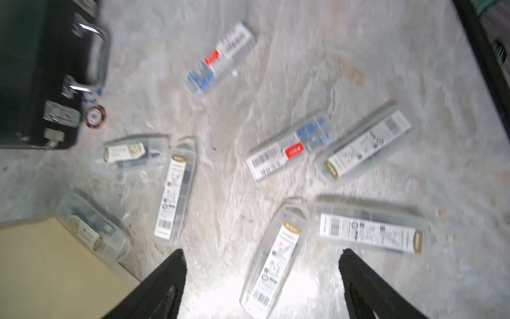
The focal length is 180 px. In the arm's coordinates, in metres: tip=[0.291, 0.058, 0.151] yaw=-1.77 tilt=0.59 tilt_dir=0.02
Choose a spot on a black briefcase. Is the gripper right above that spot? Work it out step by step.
Black briefcase: at (48, 30)
Spot straight below the gripper: (275, 210)
Offset right in the picture ≈ -0.346 m
Offset up in the picture ≈ 0.252 m
Picture right, in the arm's axes = (cos(yaw), sin(yaw)) = (cos(-1.77), sin(-1.77)) = (-0.198, -0.980)
Picture up, in the arm's axes = (-sin(yaw), cos(yaw)) = (0.980, -0.198)
Move = offset right · picture right + offset up · picture up = -0.346 · (-0.198, -0.980) + 0.252 · (0.980, -0.198) = (0.315, 0.289) m
Goal = tip + move = (0.291, 0.058) + (0.315, 0.289) = (0.606, 0.347) m
Length of the move = √(0.315² + 0.289²) = 0.427 m
Lined up (within 0.02 m)? 0.427 ≥ 0.02, so no
